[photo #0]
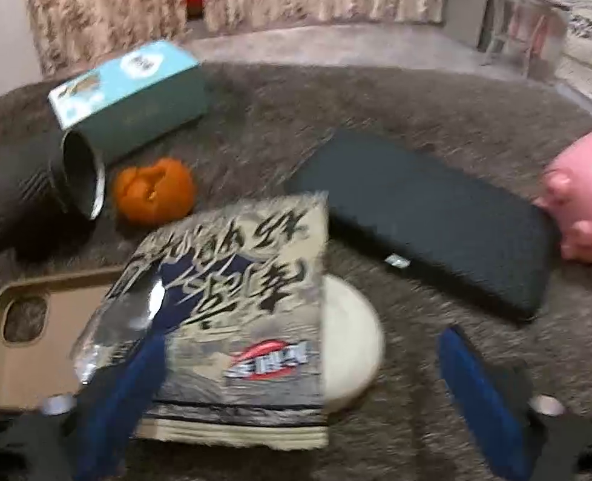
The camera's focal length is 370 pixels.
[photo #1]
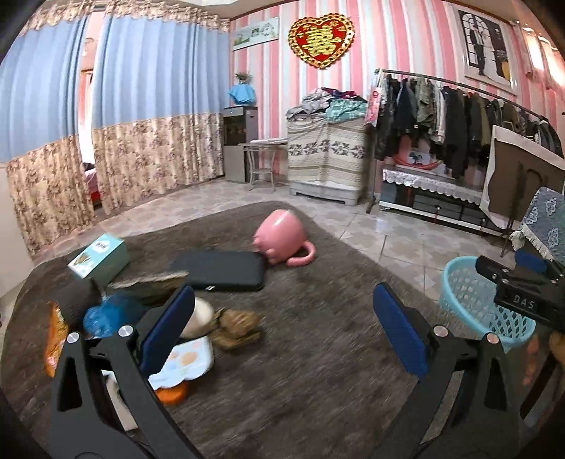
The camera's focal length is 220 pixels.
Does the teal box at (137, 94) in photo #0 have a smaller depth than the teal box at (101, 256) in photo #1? yes
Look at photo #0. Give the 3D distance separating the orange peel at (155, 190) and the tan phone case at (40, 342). 10.1 centimeters
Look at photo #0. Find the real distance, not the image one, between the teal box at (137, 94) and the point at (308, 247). 17.0 centimeters
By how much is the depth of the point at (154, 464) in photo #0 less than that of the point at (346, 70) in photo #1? 178.1 centimeters
